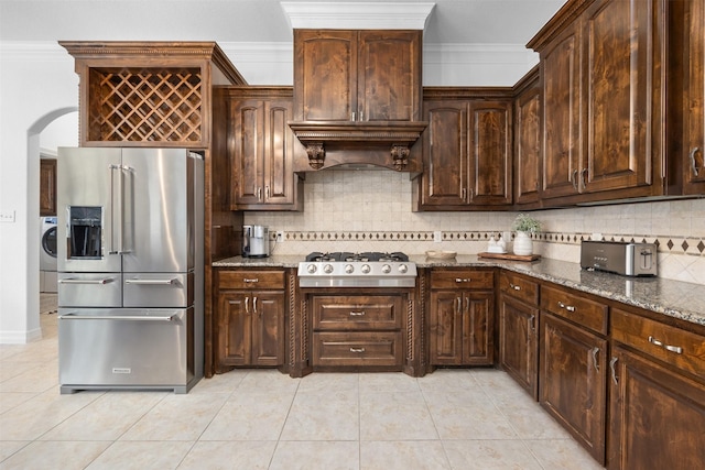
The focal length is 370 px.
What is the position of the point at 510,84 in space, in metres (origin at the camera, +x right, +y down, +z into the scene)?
(1.59, -1.51, 3.68)

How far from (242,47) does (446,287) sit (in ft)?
9.81

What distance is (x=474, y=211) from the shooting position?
11.7 feet

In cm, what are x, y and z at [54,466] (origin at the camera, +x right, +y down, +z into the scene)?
(-147, 114, 181)

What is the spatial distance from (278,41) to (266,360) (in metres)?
2.96

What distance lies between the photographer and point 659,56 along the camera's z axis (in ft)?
5.22

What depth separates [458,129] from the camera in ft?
10.6

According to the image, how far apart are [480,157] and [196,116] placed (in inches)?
97.8

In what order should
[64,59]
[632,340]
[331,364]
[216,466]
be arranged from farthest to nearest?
[64,59] > [331,364] > [216,466] > [632,340]

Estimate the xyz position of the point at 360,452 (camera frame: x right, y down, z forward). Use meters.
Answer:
(0.04, 1.14, 1.93)

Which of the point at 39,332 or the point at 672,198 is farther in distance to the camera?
the point at 39,332

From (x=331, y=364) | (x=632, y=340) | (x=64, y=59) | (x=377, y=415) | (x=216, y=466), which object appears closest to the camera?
(x=632, y=340)

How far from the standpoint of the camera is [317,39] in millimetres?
2990

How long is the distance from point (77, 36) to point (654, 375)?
4948mm

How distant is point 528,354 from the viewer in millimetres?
2418

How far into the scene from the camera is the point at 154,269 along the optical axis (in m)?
2.58

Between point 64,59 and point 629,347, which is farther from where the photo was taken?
point 64,59

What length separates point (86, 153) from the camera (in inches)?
100

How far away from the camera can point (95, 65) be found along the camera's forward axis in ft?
9.13

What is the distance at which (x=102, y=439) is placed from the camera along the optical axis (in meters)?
2.04

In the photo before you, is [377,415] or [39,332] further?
[39,332]

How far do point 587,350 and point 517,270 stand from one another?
812mm

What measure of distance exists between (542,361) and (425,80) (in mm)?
2734
